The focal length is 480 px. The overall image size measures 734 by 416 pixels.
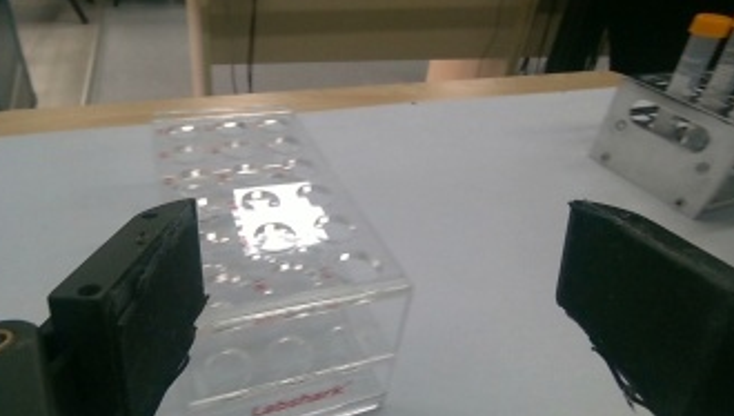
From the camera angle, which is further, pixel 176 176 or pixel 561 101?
pixel 561 101

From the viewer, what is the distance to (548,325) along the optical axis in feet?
0.866

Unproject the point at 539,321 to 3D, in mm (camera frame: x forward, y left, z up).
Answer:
(265, -92, -61)

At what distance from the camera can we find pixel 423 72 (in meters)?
2.621

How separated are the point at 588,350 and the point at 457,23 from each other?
1.651 m

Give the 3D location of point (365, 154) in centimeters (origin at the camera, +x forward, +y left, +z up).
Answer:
(39.8, 0.2, 4.3)

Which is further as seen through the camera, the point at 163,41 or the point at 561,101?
the point at 163,41

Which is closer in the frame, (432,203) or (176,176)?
(176,176)

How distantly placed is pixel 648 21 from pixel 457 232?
1.348m

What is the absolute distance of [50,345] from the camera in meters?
0.061

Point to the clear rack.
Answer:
(276, 288)

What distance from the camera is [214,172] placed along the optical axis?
0.721 feet

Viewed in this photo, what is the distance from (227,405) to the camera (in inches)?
6.87

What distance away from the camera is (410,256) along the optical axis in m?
0.297

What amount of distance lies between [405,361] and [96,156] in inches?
10.76

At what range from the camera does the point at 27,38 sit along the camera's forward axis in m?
2.533

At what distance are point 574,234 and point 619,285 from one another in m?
0.014

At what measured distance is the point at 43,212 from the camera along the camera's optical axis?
28.7cm
